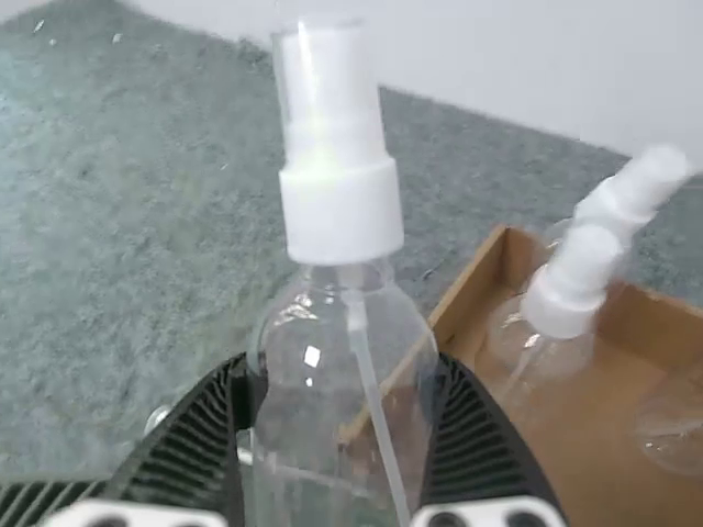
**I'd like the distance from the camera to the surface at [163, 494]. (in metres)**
Around 0.082 m.

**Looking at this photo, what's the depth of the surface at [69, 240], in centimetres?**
Around 43.6 cm.

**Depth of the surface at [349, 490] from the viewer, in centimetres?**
The surface at [349, 490] sits about 11.9 cm away.

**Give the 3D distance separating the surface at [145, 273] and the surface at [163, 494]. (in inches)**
Close to 14.1 in.

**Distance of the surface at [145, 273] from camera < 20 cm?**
no

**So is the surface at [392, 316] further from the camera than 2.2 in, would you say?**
yes

